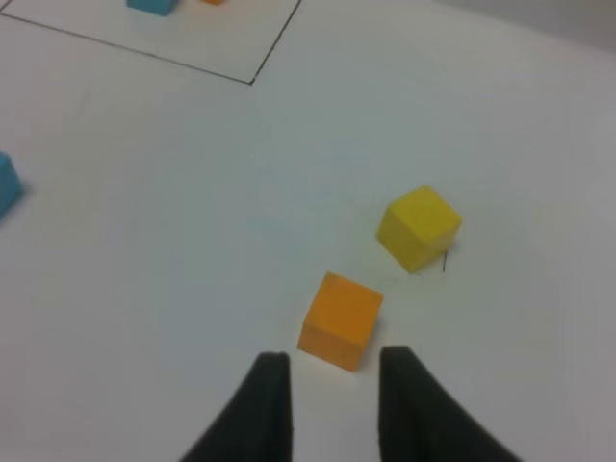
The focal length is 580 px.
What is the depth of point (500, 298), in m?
0.43
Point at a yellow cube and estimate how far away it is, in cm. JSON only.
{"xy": [419, 228], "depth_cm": 40.9}
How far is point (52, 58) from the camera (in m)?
0.52
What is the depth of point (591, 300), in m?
0.44
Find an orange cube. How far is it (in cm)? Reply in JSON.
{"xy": [342, 320], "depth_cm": 35.9}
